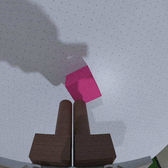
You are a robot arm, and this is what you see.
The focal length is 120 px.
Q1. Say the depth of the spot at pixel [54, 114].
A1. 154 millimeters or so.

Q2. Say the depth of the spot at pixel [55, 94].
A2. 141 millimeters or so.

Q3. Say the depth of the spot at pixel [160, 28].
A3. 115 millimeters or so.

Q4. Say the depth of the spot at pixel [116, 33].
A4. 115 millimeters or so.

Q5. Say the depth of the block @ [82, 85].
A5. 108 millimeters or so.

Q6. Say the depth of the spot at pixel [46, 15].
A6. 100 millimeters or so.

